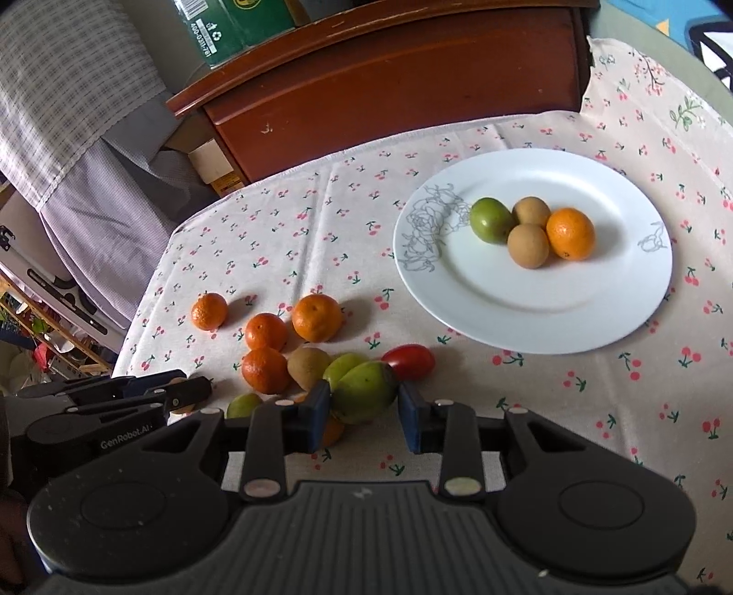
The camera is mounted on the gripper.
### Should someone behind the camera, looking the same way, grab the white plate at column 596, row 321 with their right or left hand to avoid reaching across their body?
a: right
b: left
a

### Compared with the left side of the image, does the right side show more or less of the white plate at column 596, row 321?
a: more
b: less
a

